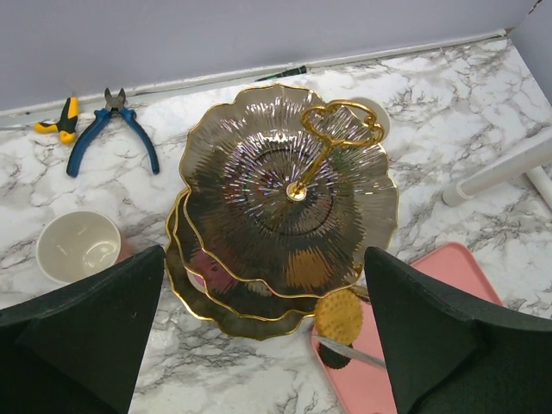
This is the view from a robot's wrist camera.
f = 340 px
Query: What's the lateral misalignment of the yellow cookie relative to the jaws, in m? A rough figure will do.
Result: 0.06 m to the right
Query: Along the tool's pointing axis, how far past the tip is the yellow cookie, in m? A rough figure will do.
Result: 0.03 m
